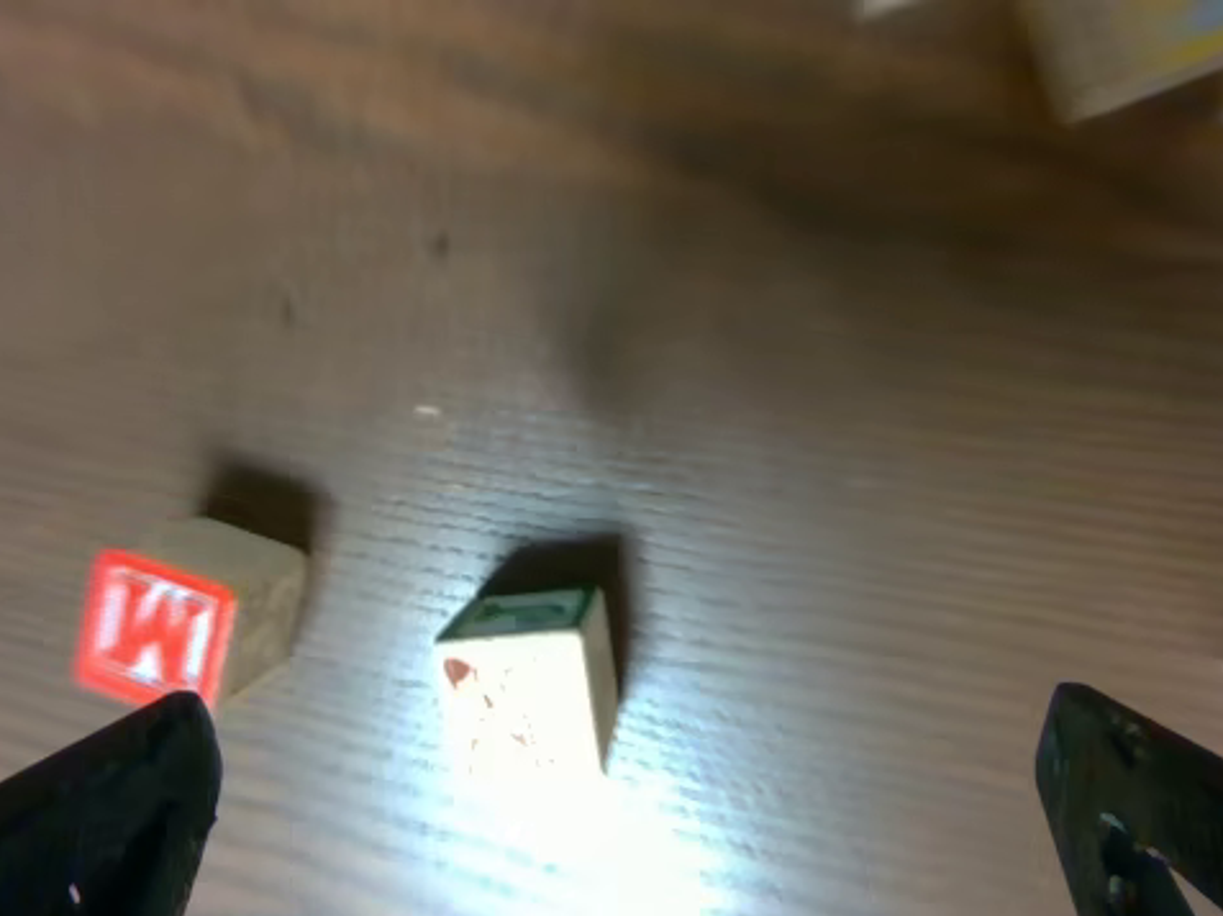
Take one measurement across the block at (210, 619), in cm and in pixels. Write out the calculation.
Physical span ≈ 4.2 cm
Edges: (90, 595), (294, 636)
Apparent span = √((294 - 90)² + (636 - 595)²) = 208 px
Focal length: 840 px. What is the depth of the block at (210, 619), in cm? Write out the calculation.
Distance from the camera = focal length · physical span / apparent span = 840 · 4.2 / 208 = 17.0 cm
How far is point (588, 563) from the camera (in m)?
0.181
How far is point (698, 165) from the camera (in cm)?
16.7
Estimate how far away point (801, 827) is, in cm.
18.2
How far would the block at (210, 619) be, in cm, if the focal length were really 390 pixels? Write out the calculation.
Distance from the camera = focal length · physical span / apparent span = 390 · 4.2 / 208 = 7.9 cm
